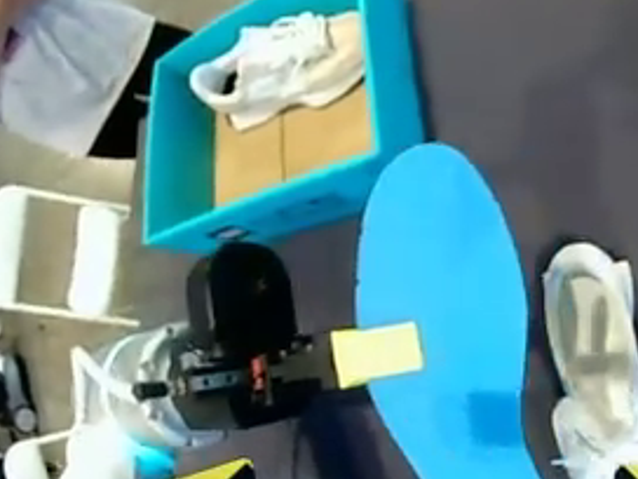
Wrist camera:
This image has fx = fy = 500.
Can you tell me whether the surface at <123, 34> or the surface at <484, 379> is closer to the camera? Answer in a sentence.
Of the surface at <123, 34> and the surface at <484, 379>, the shallower in depth is the surface at <484, 379>.
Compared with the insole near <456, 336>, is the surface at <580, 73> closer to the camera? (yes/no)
No.
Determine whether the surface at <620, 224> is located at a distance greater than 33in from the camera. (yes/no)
No.
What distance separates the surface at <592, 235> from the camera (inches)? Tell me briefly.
The surface at <592, 235> is at a depth of 18.2in.
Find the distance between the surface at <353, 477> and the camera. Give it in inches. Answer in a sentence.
The camera sees the surface at <353, 477> at a depth of 23.0in.
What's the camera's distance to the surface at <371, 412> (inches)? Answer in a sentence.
In camera coordinates, the surface at <371, 412> has a depth of 22.8in.
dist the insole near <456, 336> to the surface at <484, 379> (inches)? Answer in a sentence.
The distance of the insole near <456, 336> from the surface at <484, 379> is about 0.9in.
